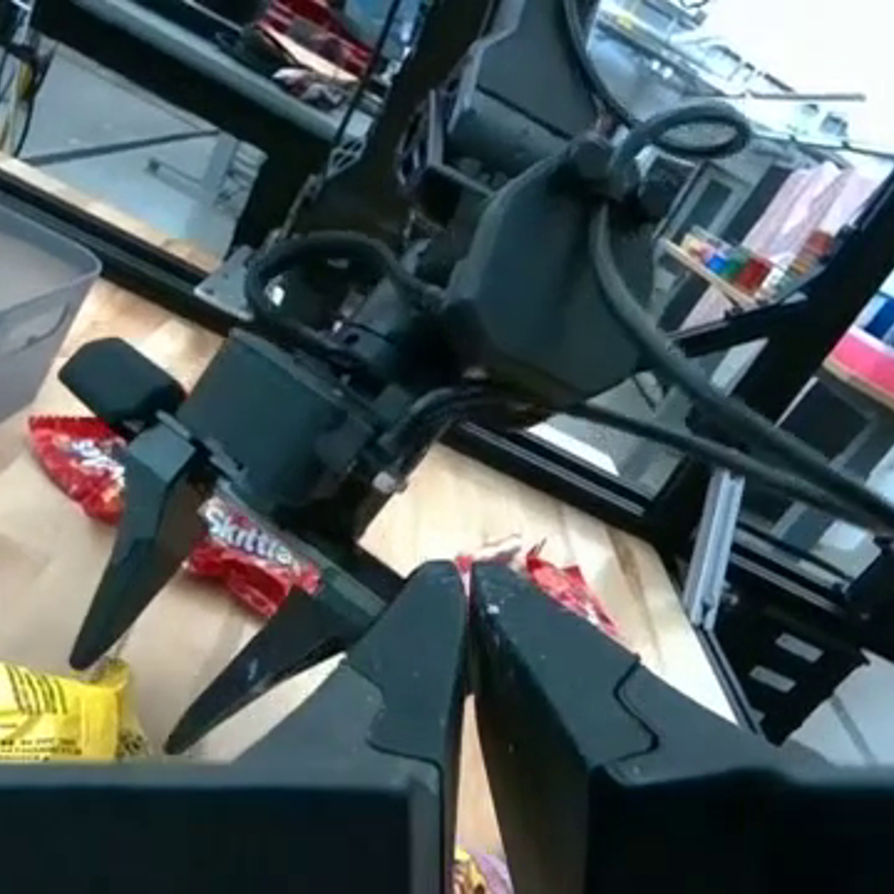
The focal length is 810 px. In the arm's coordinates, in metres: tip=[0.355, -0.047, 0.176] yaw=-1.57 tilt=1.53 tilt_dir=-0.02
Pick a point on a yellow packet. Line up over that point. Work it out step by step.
Yellow packet: pixel (43, 708)
Spot straight below the gripper: below the picture
Gap right in the picture ≈ -0.054 m
Gap up in the picture ≈ 0.106 m
Picture right, in the arm's axes = (cos(yaw), sin(yaw)) = (cos(-1.57), sin(-1.57)) = (0.001, -1.000)
Picture up, in the arm's axes = (-sin(yaw), cos(yaw)) = (1.000, 0.001)
Move = gap right · picture right + gap up · picture up = -0.054 · (0.001, -1.000) + 0.106 · (1.000, 0.001) = (0.106, 0.054) m
Goal = tip + move = (0.355, -0.047) + (0.106, 0.054) = (0.461, 0.007) m
Length of the move = √(0.106² + 0.054²) = 0.119 m
Lined up before the move (within 0.02 m)? 0.119 ≥ 0.02, so no
